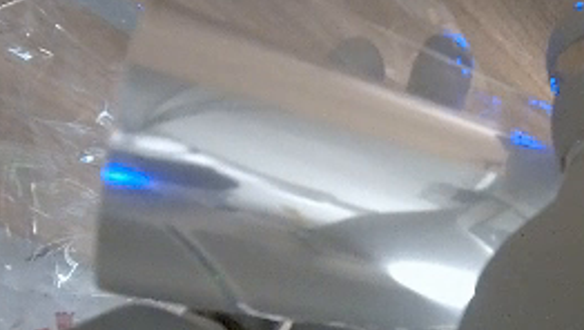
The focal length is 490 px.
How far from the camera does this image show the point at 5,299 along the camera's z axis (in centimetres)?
47.2

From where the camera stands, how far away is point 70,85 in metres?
0.330

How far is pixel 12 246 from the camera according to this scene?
48.4 centimetres

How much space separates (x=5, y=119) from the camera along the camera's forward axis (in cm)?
36.3

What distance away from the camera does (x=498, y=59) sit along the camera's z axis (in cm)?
25.2

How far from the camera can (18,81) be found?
13.29 inches
